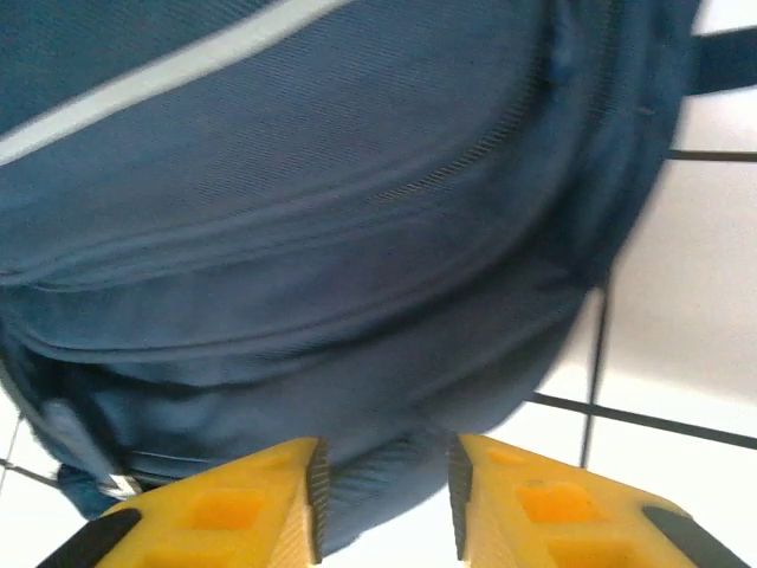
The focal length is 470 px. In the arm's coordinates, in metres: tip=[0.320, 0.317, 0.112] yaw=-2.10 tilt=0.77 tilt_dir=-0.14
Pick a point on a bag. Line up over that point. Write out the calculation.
Bag: pixel (379, 485)
Where the gripper would land: (474, 430)
Gap right in the image ~ -0.025 m
Gap up in the image ~ -0.015 m
Image right, in the arm's axes = (cos(yaw), sin(yaw)) = (cos(-2.10), sin(-2.10)) = (-0.505, -0.863)
Image up, in the arm's axes = (-sin(yaw), cos(yaw)) = (0.863, -0.505)
Move = gap right * image right + gap up * image up = -0.025 * (-0.505, -0.863) + (-0.015) * (0.863, -0.505) = (0.000, 0.029) m
Goal = tip + move = (0.320, 0.317) + (0.000, 0.029) = (0.320, 0.346) m
Distance to move = sqrt(0.000**2 + 0.029**2) = 0.029 m
Lined up before moving (within 0.02 m)? 0.029 >= 0.02, so no
